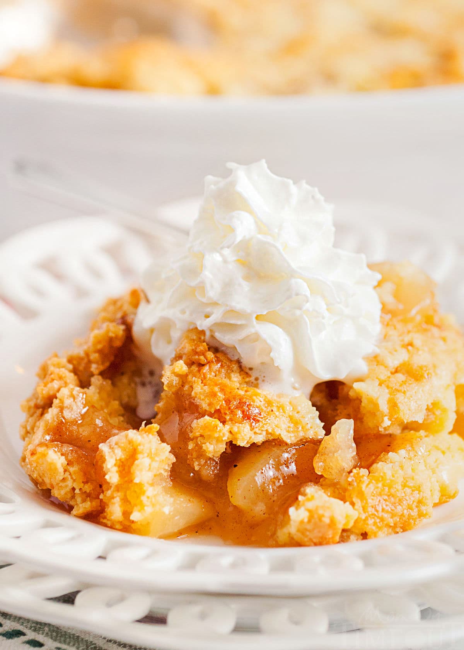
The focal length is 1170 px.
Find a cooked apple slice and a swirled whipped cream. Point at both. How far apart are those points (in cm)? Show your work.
Cooked apple slice: pixel (269, 476), depth ≈ 29.3 cm
Swirled whipped cream: pixel (265, 285), depth ≈ 31.0 cm
Difference across the image ≈ 4.8 cm
Depth difference = 31.0 - 29.3 = 1.7 cm
Straight-line distance = sqrt(difference across the image^2 + depth difference^2) = sqrt(4.8^2 + 1.7^2) = 5.1 cm
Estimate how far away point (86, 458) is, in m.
0.297
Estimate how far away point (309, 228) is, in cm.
31.8
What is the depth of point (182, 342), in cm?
31.2
